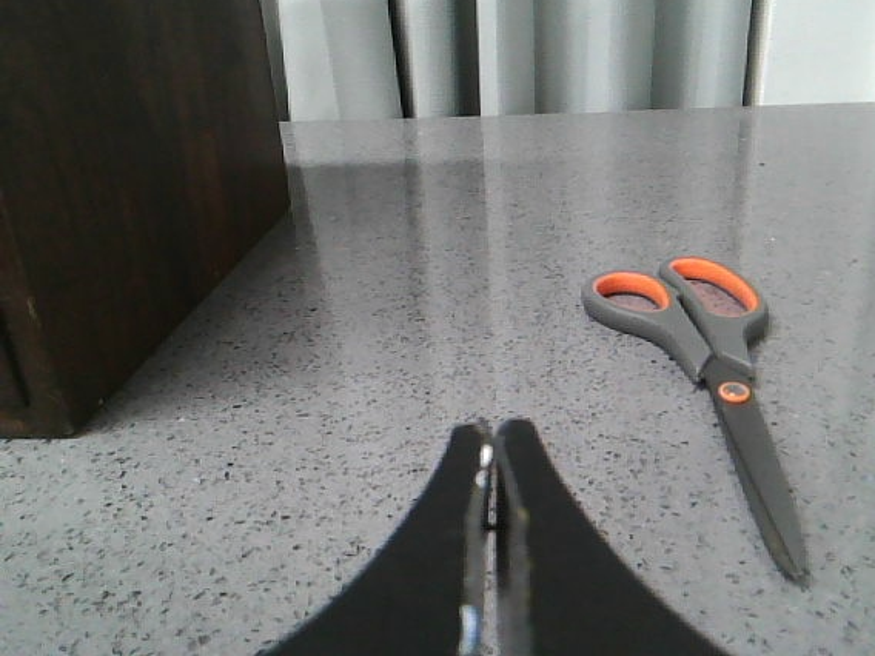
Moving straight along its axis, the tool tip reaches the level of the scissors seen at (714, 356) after 0.166 meters.
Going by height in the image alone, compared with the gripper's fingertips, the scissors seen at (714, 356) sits higher.
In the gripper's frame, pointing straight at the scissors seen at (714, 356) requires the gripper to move down.
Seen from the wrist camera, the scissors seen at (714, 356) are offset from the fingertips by 0.086 meters to the right.
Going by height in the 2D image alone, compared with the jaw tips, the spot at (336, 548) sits lower.
